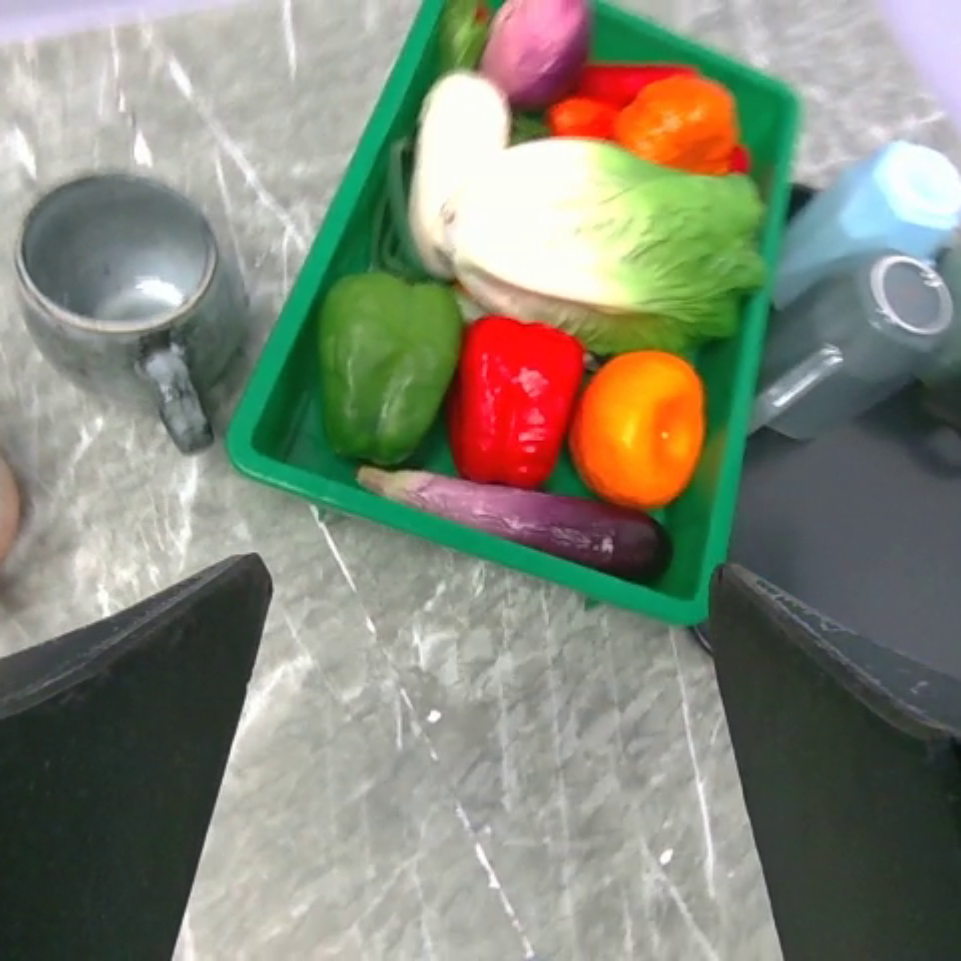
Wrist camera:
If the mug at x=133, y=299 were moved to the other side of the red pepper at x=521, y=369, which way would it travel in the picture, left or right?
right
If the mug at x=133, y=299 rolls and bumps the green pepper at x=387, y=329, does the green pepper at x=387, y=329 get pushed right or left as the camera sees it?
right
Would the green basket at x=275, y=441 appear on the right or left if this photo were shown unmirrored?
left
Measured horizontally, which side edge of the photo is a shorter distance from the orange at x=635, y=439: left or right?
right
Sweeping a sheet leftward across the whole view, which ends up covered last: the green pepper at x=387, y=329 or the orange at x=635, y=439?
the green pepper
